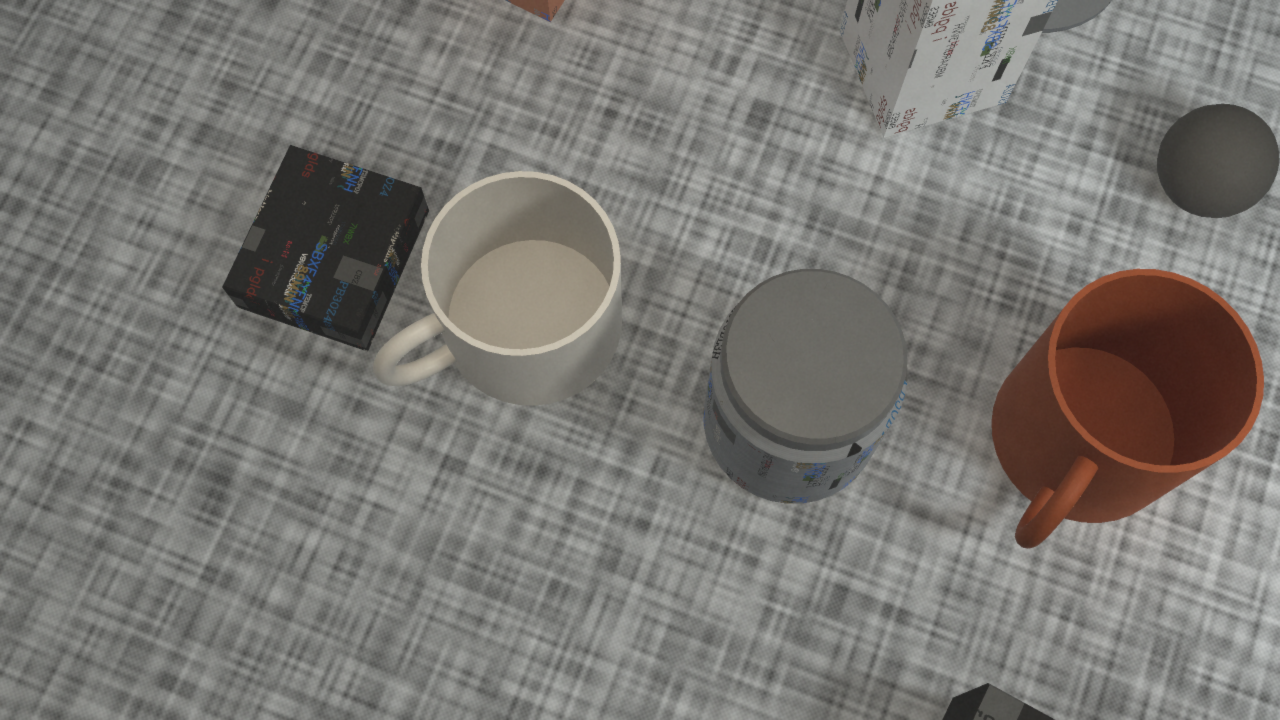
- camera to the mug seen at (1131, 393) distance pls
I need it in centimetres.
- Around 69.0cm.
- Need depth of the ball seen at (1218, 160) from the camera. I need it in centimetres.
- The depth is 67.7cm.
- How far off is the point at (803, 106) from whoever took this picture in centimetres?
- About 74.4cm.
